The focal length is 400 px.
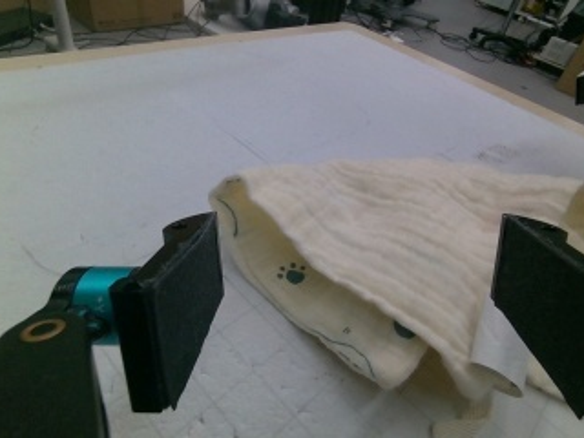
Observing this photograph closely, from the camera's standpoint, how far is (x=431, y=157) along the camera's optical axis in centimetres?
31.6

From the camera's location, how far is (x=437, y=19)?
10.657ft

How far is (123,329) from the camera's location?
6.8 centimetres

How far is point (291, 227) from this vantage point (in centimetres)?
17.7

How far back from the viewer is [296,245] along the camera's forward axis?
172 millimetres

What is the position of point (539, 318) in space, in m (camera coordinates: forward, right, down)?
(0.081, 0.053, 0.021)

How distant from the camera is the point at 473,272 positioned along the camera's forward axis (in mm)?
163

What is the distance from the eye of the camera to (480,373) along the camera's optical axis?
0.437 feet

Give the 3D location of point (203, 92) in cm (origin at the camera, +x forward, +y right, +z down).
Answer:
(34.2, -7.4, -10.8)

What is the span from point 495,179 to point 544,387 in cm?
10.9

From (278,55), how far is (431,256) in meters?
0.34

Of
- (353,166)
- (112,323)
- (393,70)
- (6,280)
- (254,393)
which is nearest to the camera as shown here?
(112,323)

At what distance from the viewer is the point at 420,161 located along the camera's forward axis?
0.757 ft

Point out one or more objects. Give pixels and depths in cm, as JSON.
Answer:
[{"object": "cloth", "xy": [407, 239], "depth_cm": 17.9}]

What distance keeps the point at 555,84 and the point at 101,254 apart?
3.27 m

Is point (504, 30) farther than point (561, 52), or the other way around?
point (504, 30)

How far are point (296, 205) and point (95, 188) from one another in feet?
0.40

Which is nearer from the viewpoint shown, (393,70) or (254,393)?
(254,393)
